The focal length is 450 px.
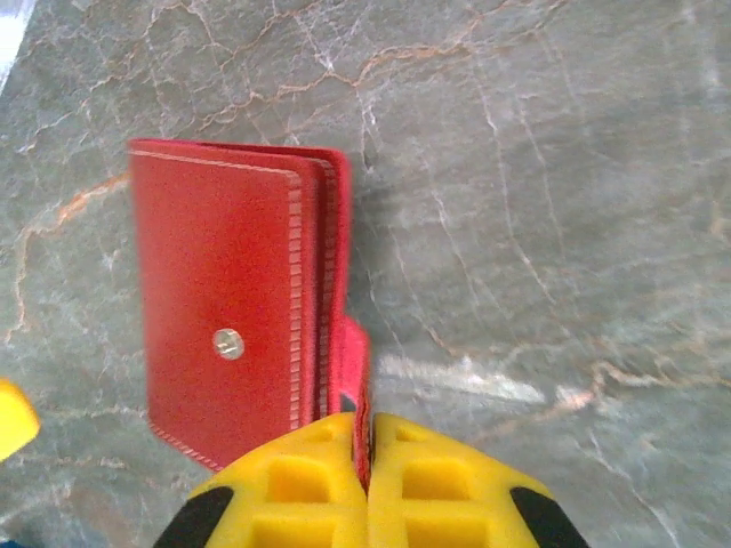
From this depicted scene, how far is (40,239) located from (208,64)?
0.354ft

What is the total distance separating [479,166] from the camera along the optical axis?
0.113 m

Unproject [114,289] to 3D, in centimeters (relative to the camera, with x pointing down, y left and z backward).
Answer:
(0.7, 9.8, -17.0)

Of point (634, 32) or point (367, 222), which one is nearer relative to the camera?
point (634, 32)

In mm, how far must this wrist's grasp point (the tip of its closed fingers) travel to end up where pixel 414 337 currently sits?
41

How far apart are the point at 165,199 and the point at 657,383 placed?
13.6 centimetres

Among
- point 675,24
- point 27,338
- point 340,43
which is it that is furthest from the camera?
point 27,338

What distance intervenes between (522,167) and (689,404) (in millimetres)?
70

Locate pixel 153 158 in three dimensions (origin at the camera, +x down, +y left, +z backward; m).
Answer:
(-0.031, 0.060, -0.122)

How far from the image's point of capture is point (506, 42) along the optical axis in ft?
0.346

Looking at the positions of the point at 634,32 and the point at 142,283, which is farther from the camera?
the point at 142,283

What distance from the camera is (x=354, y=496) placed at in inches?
2.42

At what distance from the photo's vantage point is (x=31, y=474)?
0.217 metres

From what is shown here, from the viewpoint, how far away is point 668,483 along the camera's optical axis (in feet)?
0.366

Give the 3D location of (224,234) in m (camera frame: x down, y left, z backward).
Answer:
(-0.009, 0.037, -0.114)

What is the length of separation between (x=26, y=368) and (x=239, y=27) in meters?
0.180

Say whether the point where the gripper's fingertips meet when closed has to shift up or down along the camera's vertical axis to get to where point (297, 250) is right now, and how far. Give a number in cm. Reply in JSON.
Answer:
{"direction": "up", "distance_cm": 4.0}

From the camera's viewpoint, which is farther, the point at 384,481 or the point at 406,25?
the point at 406,25

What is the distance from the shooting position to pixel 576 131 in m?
0.104

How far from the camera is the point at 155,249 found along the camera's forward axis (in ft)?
0.430

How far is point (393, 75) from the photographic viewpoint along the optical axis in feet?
0.382

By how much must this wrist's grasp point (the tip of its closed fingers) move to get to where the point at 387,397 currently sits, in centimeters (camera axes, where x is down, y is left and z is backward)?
(0.4, -0.5, -4.3)

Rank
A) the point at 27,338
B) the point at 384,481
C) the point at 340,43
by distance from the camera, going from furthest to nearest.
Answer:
the point at 27,338 → the point at 340,43 → the point at 384,481

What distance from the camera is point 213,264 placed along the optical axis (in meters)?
0.119

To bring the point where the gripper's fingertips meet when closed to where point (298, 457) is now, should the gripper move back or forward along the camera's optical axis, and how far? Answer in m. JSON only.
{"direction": "back", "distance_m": 0.021}

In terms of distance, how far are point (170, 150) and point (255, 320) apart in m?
0.051

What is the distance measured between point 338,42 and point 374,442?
0.332 ft
